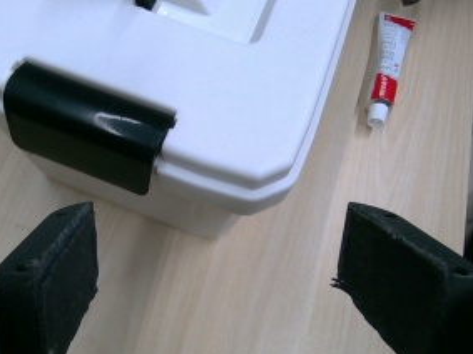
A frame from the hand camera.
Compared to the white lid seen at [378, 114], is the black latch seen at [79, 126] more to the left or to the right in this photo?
Left.
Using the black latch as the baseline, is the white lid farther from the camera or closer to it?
Farther.
